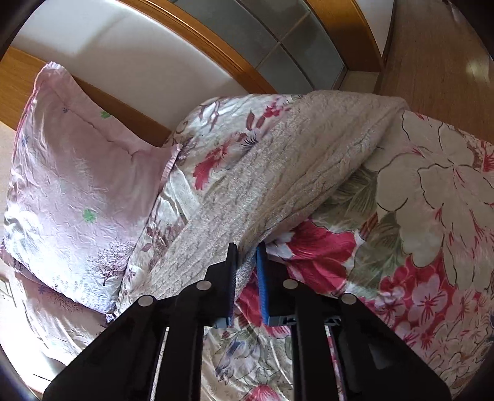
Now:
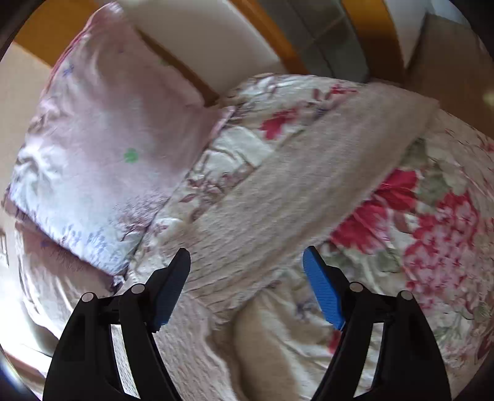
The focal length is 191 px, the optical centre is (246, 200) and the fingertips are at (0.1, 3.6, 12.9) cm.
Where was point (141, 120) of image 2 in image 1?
[90, 182]
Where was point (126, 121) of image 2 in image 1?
[77, 185]
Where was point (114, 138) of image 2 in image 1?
[71, 202]
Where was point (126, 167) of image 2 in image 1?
[88, 225]
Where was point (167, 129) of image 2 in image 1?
[115, 185]
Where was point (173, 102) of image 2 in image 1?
[118, 155]
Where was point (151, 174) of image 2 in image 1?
[110, 229]
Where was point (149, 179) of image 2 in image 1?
[110, 233]
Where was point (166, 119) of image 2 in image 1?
[112, 175]
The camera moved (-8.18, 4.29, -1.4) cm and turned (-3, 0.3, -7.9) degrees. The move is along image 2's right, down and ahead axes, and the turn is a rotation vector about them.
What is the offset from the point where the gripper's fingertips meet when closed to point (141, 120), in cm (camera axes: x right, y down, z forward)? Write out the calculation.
Same point in image 1: (90, 182)
Lens distortion: too large to triangulate
Estimated depth ≈ 22.5 cm
Right of the camera ≈ -14.9 cm
Down from the camera ≈ -11.4 cm
From the fingertips = (right, down, depth) - fingertips = (-14.9, -11.4, 22.5) - (0.1, 3.6, 12.9) = (-15.0, -15.0, 9.6) cm
Between the fingers? no
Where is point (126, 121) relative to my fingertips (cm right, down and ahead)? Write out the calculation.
Same point in image 1: (77, 185)
Lens distortion: too large to triangulate
Estimated depth ≈ 21.1 cm
Right of the camera ≈ -16.8 cm
Down from the camera ≈ -11.1 cm
From the fingertips = (right, down, depth) - fingertips = (-16.8, -11.1, 21.1) - (0.1, 3.6, 12.9) = (-16.9, -14.7, 8.2) cm
Between the fingers? no
